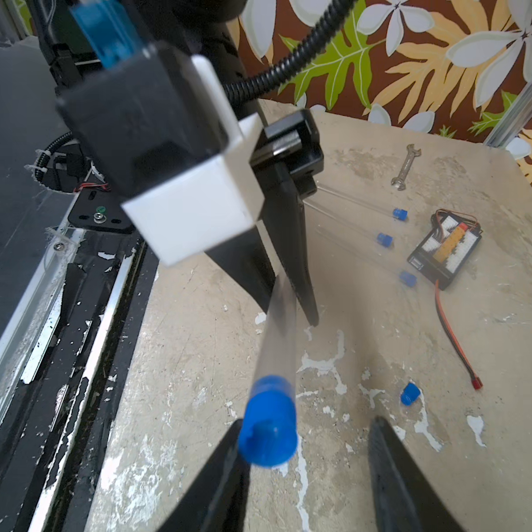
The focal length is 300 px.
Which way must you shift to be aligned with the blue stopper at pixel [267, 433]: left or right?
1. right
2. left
2
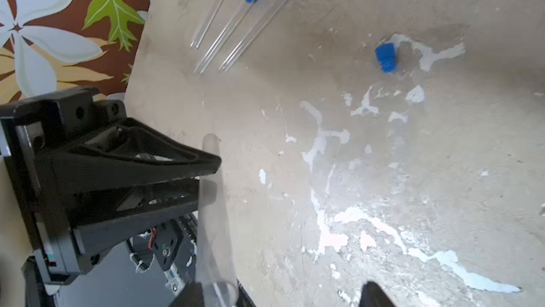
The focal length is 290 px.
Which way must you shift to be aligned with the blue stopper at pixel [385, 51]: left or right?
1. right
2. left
1
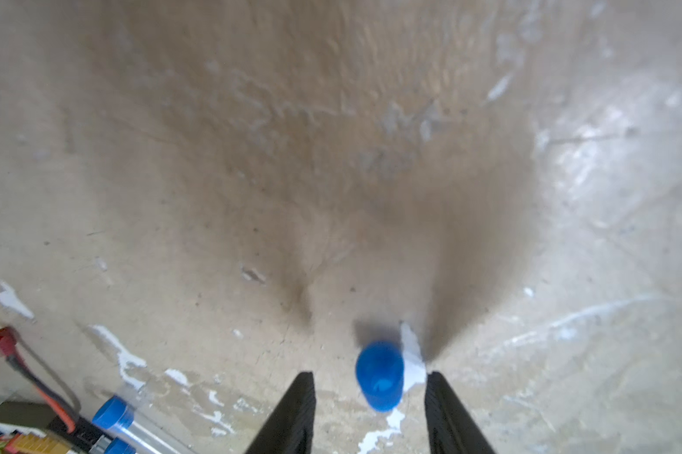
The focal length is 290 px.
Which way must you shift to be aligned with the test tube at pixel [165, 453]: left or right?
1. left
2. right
1
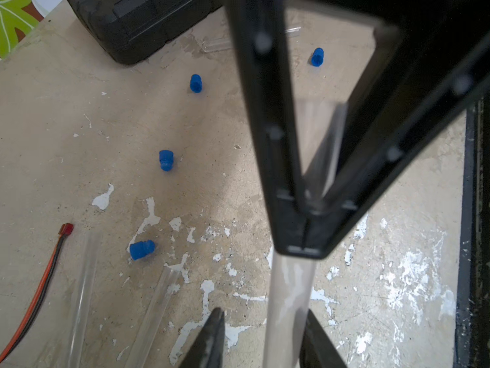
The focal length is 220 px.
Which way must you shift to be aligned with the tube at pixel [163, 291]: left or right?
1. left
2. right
1
